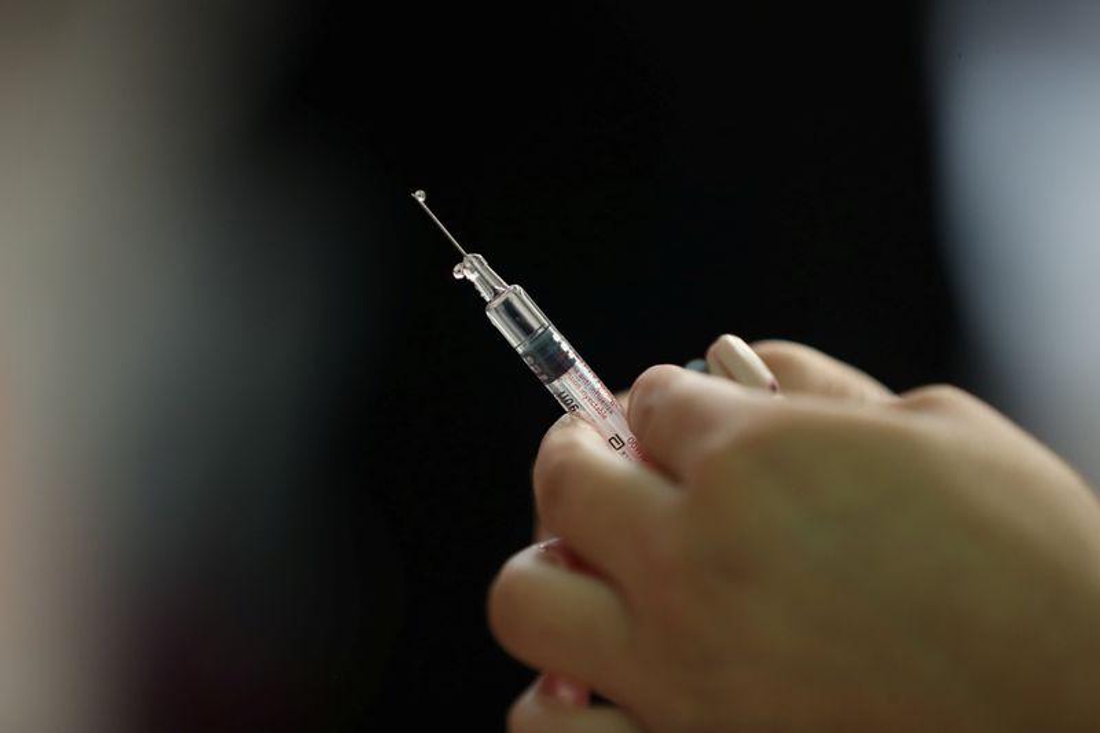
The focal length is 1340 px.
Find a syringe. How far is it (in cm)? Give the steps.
Pixel: (545, 348)
Opposite edges: (413, 194), (641, 458)
Size in the image = sqrt((641 - 413)^2 + (458 - 194)^2) = 349 px
True size: about 6.6 cm
Depth = focal length * true size / size in the image = 1340 * 6.6 / 349 = 25.3 cm
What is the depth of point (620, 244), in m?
0.290
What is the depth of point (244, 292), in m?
0.278
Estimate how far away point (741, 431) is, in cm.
19.6
